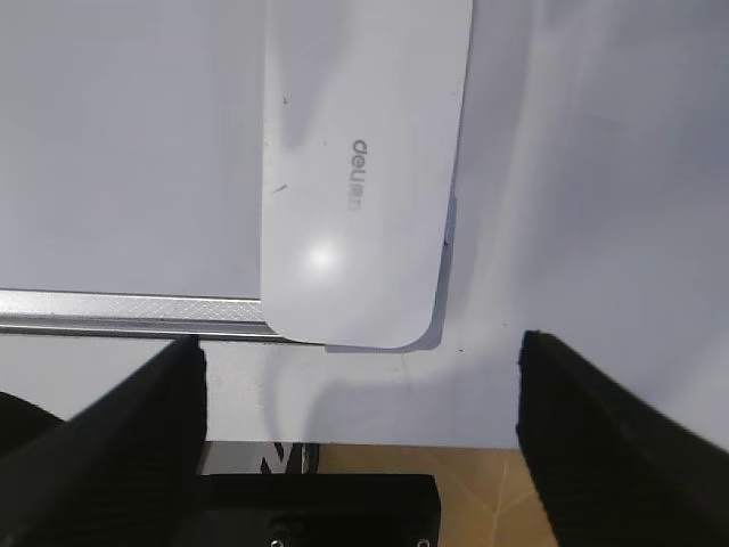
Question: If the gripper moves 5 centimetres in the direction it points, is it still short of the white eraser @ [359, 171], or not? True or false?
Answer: True

